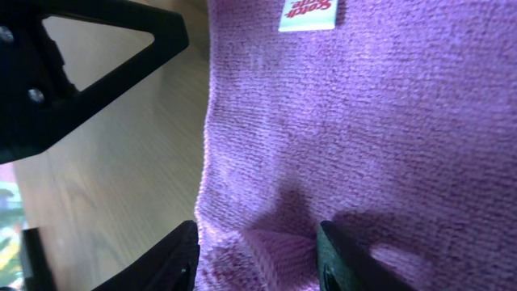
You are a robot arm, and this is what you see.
Using camera axes x right, y down, z forward, what displacement in cm would take the gripper's fingertips to the white label?
1.9, -8.3, 0.2
